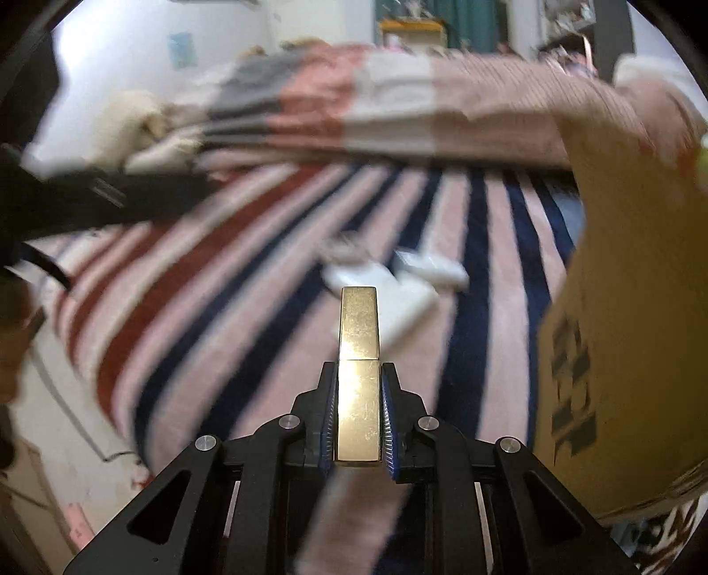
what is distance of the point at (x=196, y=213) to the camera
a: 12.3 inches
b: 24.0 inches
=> a: 12.3 inches
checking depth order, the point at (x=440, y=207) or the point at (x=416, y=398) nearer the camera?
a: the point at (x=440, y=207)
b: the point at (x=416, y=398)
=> b: the point at (x=416, y=398)
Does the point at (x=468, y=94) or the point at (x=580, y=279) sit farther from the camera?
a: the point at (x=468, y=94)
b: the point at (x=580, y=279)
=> a: the point at (x=468, y=94)
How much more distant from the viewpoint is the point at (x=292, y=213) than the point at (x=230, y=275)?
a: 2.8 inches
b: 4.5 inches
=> a: 2.8 inches
